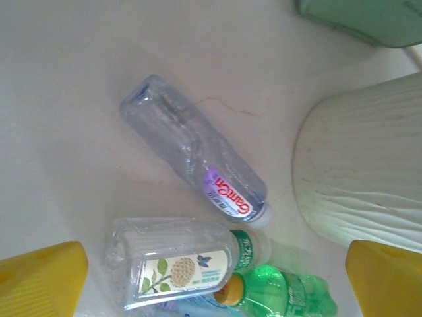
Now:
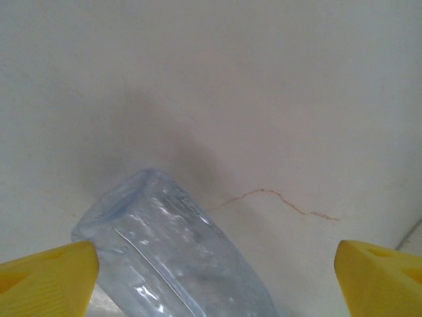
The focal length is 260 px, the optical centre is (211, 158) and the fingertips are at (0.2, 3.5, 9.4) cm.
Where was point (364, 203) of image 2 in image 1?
[272, 105]
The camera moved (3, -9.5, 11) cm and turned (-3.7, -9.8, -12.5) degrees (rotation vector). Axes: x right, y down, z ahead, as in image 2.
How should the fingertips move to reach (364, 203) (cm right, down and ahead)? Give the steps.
Same point in image 1: (272, 105)
Lens distortion: small
Without the rotation = (272, 105) rotated by (3.7, 9.8, 12.5) degrees = (335, 104)
Shift in y = 104 - 203 = -99 px
Pixels from centre = 104 - 158 = -54 px
Depth = (focal length · move down - pixels from centre · move ahead) / shift = (260 · (-9.5) - (-54) · 11) / (-99) = (-2470 - (-594)) / (-99) = -1876 / (-99) = 18.9 cm
Right of the camera ≈ 11.3 cm
Down from the camera ≈ 3.3 cm
From the fingertips = (right, down, depth) - fingertips = (11.3, 3.3, 18.9) - (0.2, 3.5, 9.4) = (11.1, -0.2, 9.5) cm
Between the fingers? no
